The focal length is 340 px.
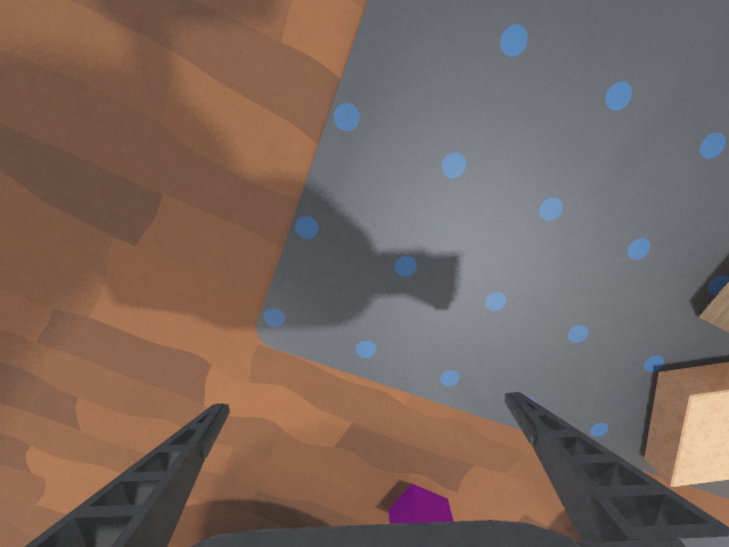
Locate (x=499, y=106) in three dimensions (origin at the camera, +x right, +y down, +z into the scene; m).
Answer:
(0.059, -0.073, 0.149)

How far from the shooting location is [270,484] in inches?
8.96

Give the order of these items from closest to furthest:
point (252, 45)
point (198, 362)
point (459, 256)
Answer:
point (252, 45)
point (459, 256)
point (198, 362)

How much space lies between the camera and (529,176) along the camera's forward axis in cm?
16.0

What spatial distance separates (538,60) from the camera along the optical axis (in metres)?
0.143

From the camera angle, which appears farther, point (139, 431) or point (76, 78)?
point (139, 431)

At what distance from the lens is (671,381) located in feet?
0.628

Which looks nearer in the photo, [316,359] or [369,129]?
[369,129]

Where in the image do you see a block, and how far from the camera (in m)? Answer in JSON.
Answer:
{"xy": [419, 507], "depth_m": 0.216}

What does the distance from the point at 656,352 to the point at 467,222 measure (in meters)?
0.139

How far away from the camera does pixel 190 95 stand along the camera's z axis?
146mm

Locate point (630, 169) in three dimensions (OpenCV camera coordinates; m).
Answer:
(0.124, -0.049, 0.159)

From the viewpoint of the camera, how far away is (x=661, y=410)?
202 millimetres

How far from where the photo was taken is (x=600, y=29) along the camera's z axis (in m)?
0.140

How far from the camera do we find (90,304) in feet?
0.589

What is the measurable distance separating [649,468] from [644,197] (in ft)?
0.613

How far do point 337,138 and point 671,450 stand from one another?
0.256 metres

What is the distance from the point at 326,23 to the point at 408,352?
16.0 cm
